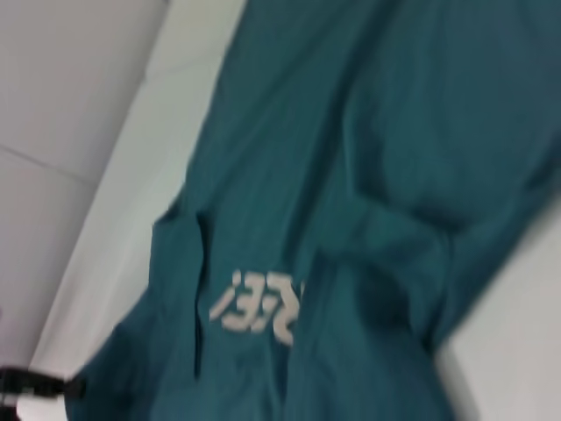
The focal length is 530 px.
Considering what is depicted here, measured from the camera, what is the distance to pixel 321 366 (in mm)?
372

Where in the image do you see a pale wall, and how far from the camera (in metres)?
(61, 79), 0.932 metres

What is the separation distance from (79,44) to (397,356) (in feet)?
2.751

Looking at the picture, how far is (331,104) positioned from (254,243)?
5.94 inches

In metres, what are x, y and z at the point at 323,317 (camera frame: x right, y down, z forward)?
(0.027, 0.076, 0.383)

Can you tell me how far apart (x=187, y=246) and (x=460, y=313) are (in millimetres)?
345

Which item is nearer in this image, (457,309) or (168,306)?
(457,309)

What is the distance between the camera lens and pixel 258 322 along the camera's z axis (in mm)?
462

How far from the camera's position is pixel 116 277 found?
0.741 metres

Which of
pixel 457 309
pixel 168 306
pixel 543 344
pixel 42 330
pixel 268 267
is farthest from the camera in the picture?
pixel 42 330

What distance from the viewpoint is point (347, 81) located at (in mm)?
482

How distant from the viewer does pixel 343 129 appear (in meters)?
0.462

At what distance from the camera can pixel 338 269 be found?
383 millimetres

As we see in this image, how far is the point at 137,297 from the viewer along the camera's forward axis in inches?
26.60

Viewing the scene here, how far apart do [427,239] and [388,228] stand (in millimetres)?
27

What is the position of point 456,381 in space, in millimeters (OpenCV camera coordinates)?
(103, 102, 324)

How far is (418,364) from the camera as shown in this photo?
32.6 cm

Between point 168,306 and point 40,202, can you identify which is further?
point 40,202
